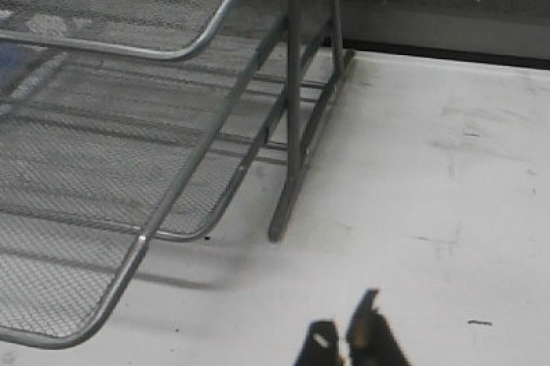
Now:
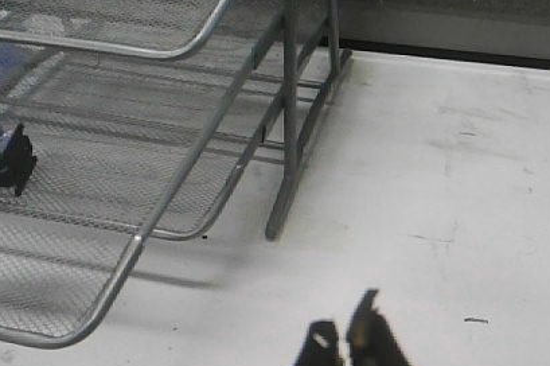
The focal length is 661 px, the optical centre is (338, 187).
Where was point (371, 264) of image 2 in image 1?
[374, 266]
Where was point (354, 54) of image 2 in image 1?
[357, 54]
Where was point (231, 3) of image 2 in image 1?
[235, 3]
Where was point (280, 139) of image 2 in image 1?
[283, 140]
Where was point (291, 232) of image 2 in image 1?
[293, 233]
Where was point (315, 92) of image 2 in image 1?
[318, 92]
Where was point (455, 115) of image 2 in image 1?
[458, 115]
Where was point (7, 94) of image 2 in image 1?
[10, 95]
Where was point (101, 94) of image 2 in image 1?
[104, 95]
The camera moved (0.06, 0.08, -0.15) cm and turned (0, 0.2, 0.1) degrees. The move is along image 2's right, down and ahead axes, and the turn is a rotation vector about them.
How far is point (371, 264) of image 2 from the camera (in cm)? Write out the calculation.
In image 1: (374, 266)
Lens distortion: small
Without the rotation = (374, 266) rotated by (0, -0.2, -0.1) degrees = (372, 266)
Shift in y = 266 - 264 = 2 px, too small to triangulate
Depth by eye: about 46.6 cm
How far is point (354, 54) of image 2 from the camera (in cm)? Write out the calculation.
In image 1: (357, 54)
Lens distortion: small
Without the rotation = (357, 54) rotated by (0, -0.2, -0.1) degrees = (354, 54)
Shift in x = 354 - 354 = 0 px, too small to triangulate
Depth by eye: about 69.3 cm
